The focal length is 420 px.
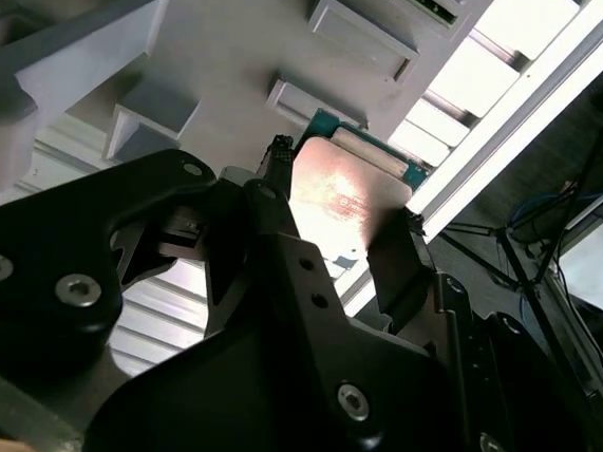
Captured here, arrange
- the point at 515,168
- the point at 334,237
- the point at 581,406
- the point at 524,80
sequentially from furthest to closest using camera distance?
the point at 515,168 → the point at 524,80 → the point at 334,237 → the point at 581,406

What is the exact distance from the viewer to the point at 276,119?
9.78 inches

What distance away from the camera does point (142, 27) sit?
0.665ft

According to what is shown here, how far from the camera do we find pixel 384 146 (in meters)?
0.138

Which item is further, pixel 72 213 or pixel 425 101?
pixel 425 101

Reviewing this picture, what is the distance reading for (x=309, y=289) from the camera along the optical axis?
0.080m

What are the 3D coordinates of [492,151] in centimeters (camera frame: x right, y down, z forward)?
(12.0, -4.7, 26.0)

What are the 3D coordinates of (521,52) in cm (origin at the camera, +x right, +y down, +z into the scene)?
(11.9, -9.4, 22.2)

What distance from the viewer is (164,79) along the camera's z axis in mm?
237

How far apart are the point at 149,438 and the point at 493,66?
0.799ft

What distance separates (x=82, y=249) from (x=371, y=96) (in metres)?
0.197

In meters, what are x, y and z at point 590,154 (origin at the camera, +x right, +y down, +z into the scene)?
(0.792, -0.195, 1.118)

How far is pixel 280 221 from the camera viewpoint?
0.100 metres

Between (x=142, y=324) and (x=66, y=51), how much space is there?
298mm

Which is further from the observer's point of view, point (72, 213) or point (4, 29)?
point (4, 29)

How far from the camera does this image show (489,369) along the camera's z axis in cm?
8.5

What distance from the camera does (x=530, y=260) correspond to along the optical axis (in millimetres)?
1325

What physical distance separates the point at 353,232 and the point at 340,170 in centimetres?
2.6

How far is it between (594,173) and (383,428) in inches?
53.70

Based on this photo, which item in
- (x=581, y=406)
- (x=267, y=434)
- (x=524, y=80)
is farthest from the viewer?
(x=524, y=80)

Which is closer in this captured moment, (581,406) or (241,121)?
(581,406)

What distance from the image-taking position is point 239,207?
106mm

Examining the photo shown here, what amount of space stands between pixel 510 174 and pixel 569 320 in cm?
42.5
